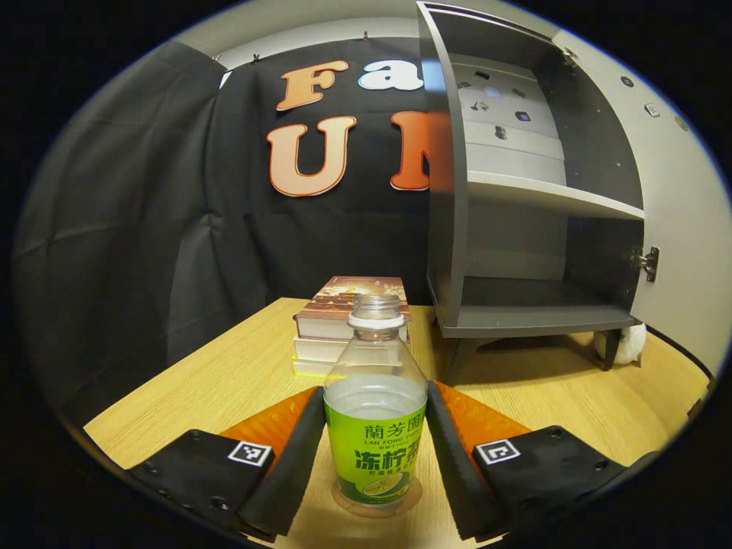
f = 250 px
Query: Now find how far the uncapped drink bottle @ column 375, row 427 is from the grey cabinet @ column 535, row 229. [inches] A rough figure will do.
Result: Around 21 in.
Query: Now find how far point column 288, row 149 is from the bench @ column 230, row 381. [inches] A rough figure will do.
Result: Around 32 in.
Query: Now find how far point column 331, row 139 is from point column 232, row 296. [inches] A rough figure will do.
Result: Around 30 in.
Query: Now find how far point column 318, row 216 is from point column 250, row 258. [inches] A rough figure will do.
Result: Around 13 in.
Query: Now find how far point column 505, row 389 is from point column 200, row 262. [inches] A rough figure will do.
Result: Around 38 in.
